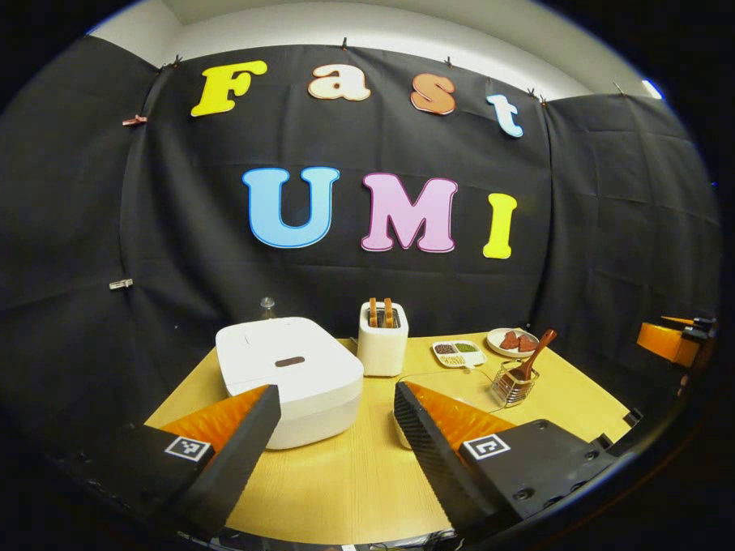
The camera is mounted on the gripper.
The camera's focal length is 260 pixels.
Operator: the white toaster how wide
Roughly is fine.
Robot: 5 in.
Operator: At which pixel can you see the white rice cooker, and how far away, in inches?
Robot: (290, 379), 14 in
